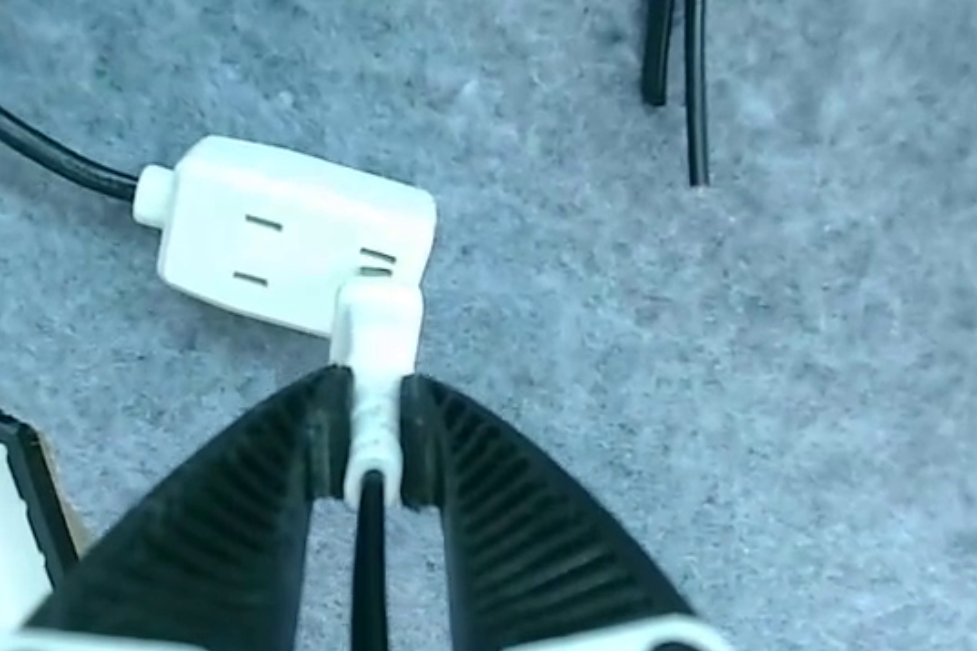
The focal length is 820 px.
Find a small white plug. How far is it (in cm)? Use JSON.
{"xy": [266, 226], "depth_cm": 15.3}
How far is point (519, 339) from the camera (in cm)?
17.8
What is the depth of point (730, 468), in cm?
18.8
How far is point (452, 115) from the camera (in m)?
0.160
